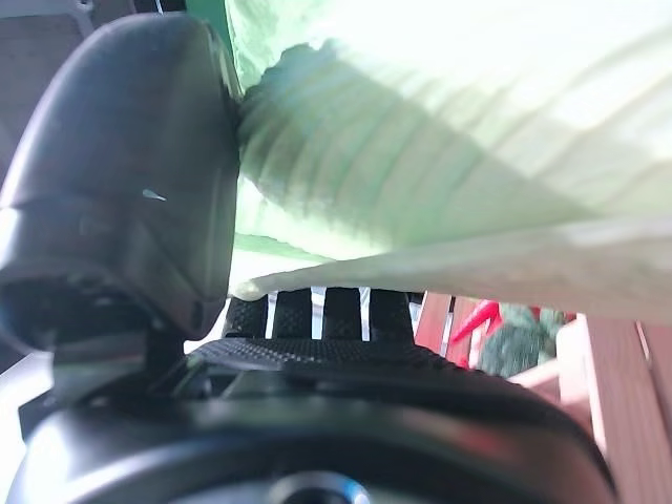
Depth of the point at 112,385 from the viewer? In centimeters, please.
approx. 5.2 cm
